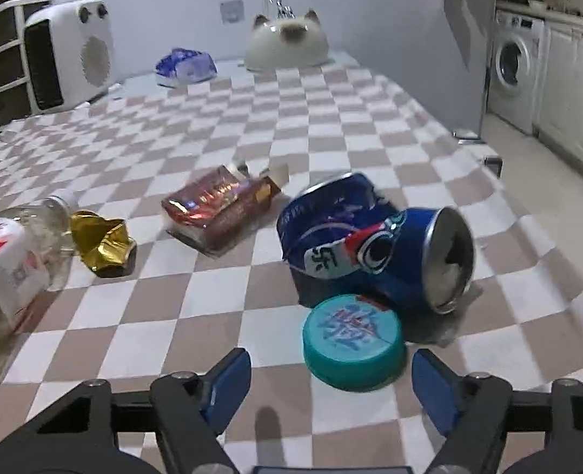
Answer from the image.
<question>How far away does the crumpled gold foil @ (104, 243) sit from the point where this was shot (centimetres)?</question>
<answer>27.0 cm</answer>
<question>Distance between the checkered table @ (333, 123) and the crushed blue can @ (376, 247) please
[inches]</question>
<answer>12.3 in</answer>
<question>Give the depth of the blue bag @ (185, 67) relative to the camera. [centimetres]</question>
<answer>72.6 cm</answer>
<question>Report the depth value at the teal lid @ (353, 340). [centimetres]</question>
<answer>18.2 cm</answer>
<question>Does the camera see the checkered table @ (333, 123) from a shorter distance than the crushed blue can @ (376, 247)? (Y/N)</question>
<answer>N</answer>
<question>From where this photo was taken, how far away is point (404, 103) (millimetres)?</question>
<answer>499 mm</answer>
